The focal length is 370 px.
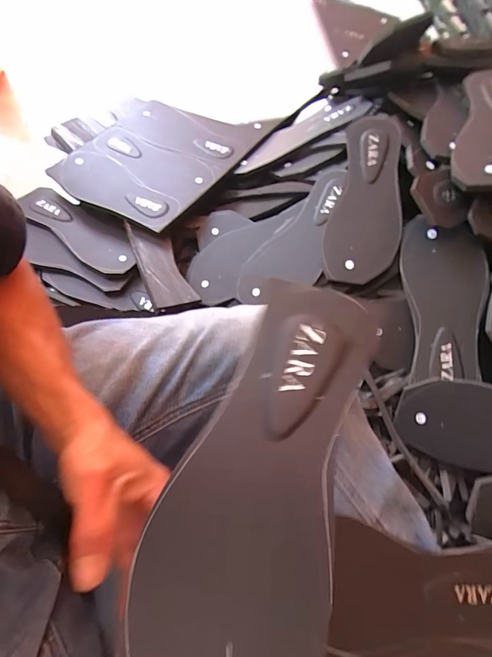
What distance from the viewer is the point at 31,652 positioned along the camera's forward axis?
11.71 inches

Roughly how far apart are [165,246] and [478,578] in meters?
0.550

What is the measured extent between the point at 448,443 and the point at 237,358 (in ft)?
0.954

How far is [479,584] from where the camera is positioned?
1.106ft

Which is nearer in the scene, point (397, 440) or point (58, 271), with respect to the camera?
point (397, 440)

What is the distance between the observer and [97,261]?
586 millimetres

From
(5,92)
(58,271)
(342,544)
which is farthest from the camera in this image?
(5,92)

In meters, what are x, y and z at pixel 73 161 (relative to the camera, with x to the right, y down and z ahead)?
(-0.307, -0.297, 0.660)

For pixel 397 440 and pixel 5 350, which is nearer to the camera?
pixel 5 350

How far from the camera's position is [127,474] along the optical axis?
24.0cm

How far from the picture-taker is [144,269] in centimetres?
55.2

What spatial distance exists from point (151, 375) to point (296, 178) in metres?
0.400

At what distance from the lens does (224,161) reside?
25.31 inches

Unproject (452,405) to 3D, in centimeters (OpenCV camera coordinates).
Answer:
(24.4, 9.1, 43.4)

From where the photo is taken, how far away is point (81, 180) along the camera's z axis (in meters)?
0.639

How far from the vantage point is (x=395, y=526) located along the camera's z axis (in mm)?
362

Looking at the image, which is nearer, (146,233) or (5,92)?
(146,233)

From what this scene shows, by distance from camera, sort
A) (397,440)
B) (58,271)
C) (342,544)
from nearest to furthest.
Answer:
1. (342,544)
2. (397,440)
3. (58,271)

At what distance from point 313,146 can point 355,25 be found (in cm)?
44.8

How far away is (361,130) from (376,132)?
33 mm

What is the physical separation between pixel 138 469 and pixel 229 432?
0.220ft

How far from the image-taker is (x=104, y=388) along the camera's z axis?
0.358m

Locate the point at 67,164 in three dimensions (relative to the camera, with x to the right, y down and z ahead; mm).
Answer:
(-315, -290, 658)
